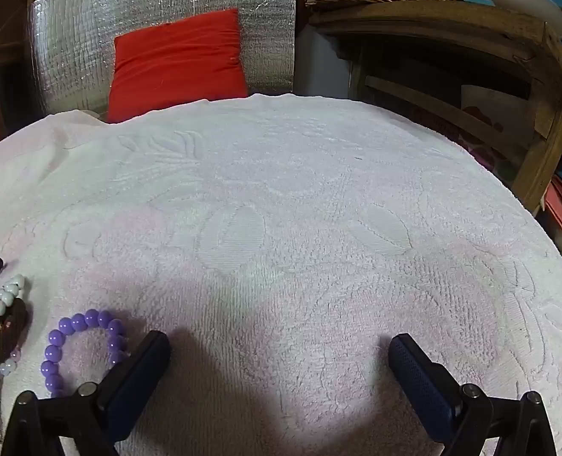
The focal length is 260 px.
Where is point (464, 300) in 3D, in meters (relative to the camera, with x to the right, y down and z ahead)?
(0.113, 0.041, 0.127)

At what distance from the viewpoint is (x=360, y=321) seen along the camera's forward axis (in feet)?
0.389

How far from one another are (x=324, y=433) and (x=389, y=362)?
43 millimetres

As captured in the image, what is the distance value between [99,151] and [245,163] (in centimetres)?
24.7

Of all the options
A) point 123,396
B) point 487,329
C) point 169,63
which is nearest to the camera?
point 123,396

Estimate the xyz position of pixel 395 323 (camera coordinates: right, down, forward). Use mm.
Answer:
(59, 47, 117)

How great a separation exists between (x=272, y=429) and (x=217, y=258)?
0.314ft

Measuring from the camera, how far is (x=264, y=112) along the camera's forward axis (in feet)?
1.280

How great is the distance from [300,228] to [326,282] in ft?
0.145

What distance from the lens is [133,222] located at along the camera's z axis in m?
0.167

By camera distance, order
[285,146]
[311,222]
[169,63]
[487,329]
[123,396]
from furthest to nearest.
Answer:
[169,63]
[285,146]
[311,222]
[487,329]
[123,396]

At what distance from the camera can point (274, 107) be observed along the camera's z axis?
42.2 cm

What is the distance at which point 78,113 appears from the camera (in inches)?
17.98

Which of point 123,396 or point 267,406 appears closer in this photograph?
point 123,396

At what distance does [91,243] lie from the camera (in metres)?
0.151

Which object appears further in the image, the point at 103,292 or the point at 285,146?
the point at 285,146

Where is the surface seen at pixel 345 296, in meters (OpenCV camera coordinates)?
(0.034, 0.035, 0.130)

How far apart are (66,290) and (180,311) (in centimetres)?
8.6

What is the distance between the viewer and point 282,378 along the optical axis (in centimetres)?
9.6

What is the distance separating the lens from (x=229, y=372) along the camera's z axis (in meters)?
0.097

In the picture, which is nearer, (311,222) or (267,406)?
(267,406)

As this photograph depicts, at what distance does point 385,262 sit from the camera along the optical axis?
14.9 cm

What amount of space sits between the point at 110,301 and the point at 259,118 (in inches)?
12.67
